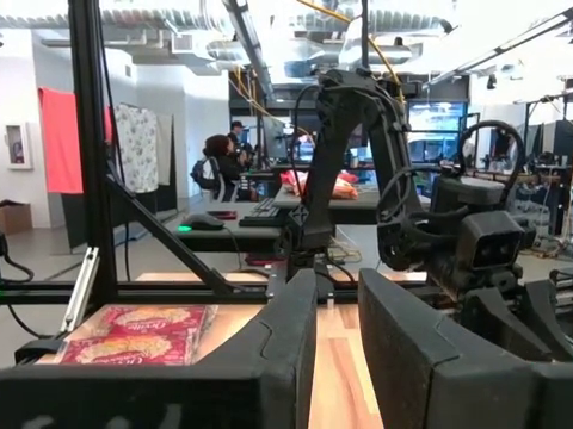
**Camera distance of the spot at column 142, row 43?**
Measured from the camera, the spot at column 142, row 43 is 194.8in away.

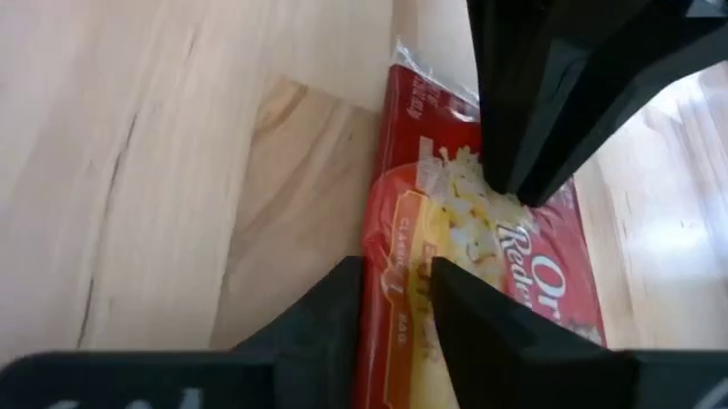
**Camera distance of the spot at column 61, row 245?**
Measured from the camera, the spot at column 61, row 245 is 3.0in away.

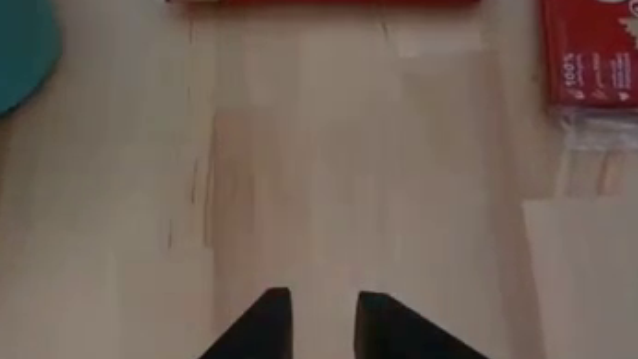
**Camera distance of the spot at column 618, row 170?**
Measured from the camera, the spot at column 618, row 170 is 10.5in away.

